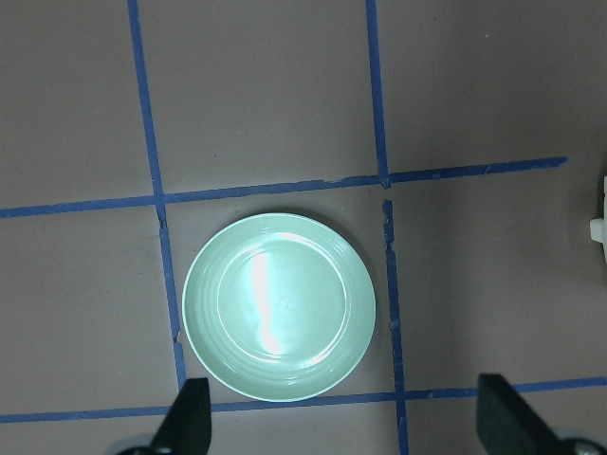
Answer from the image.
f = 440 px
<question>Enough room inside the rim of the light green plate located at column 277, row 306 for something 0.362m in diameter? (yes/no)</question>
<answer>No</answer>
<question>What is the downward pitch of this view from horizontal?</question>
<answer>Approx. 82°</answer>
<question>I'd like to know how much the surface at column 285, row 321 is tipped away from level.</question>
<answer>Approx. 1°</answer>
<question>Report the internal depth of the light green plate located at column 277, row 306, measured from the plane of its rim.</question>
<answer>Approx. 0.012m</answer>
